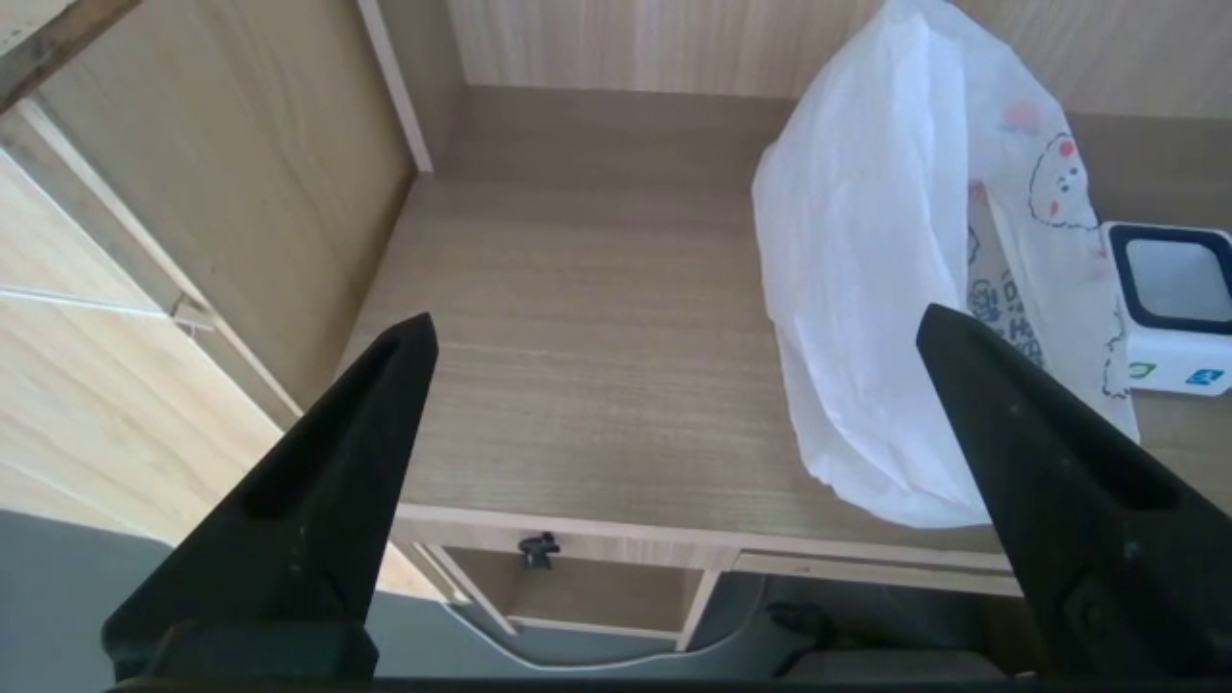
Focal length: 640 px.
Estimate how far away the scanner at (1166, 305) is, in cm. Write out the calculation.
True span ~ 12.3 cm
Edges: (1166, 226), (1166, 391)
Apparent span = 391 - 226 = 165 px
Distance from the camera = focal length * true span / apparent span = 640 * 12.3 / 165 = 47.7 cm
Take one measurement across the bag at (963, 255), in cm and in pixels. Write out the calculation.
True span ~ 23.1 cm
Edges: (765, 301), (1098, 225)
Apparent span = sqrt((1098 - 765)**2 + (301 - 225)**2) = 342 px
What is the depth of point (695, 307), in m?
0.518
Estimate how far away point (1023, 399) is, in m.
0.100
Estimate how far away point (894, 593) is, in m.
1.077
